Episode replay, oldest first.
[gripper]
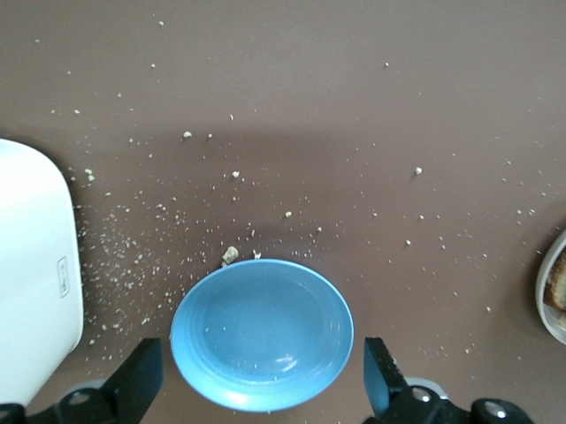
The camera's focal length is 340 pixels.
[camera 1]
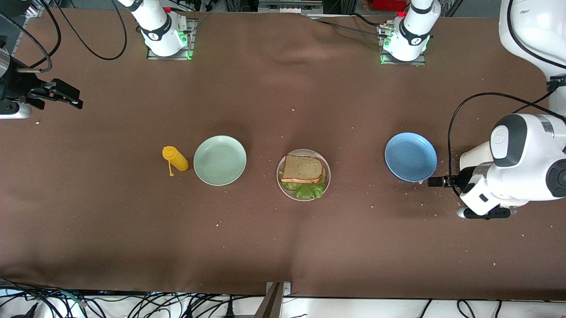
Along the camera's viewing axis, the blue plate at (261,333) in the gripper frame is 15.4 inches out.
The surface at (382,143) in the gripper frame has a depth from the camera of 13.3 inches.
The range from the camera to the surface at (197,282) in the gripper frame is 14.5 inches.
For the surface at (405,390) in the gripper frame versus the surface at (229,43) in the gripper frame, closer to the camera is the surface at (405,390) in the gripper frame.
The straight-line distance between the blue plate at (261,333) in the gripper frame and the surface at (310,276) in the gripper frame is 3.9 inches.
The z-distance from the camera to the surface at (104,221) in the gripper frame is 13.3 inches.
